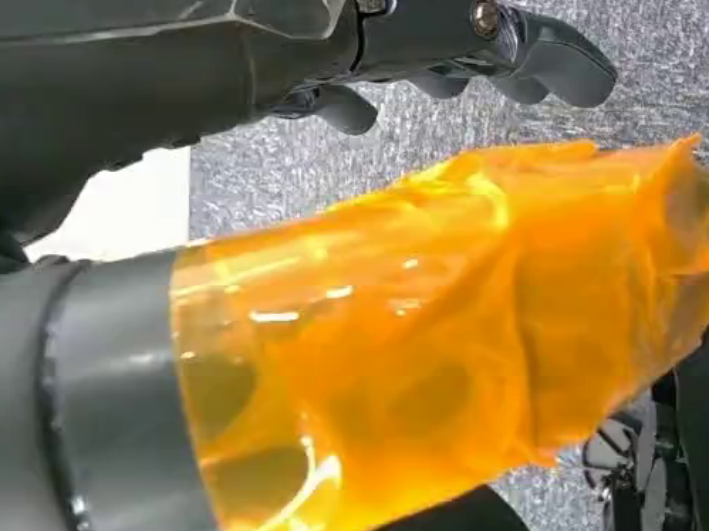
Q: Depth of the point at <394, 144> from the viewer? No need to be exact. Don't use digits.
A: Seventy-three centimetres
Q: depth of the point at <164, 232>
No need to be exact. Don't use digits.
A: One hundred fifteen centimetres
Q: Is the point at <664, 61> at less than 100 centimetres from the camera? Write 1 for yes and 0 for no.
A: 1
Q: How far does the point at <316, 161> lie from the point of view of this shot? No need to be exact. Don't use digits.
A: Eighty-five centimetres
